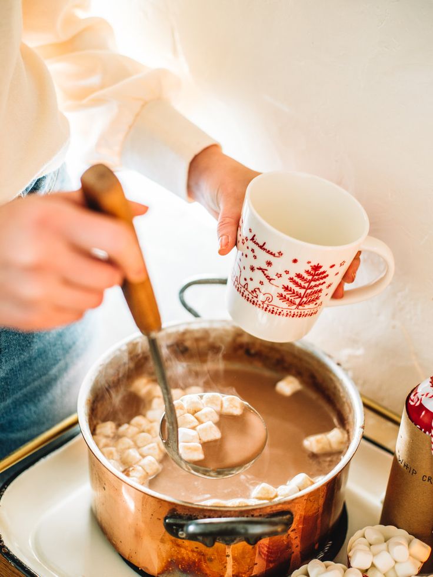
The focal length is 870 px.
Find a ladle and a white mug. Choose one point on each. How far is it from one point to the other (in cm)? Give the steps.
Ladle: at (149, 326), depth ≈ 55.6 cm
White mug: at (296, 254), depth ≈ 61.6 cm
Offset across the image ≈ 11.0 cm
Depth offset = 61.6 - 55.6 = 6.0 cm
Total distance = sqrt(offset across the image^2 + depth offset^2) = sqrt(11.0^2 + 6.0^2) = 12.5 cm
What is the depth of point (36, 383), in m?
0.784
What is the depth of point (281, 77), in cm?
76.8
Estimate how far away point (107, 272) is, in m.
0.525
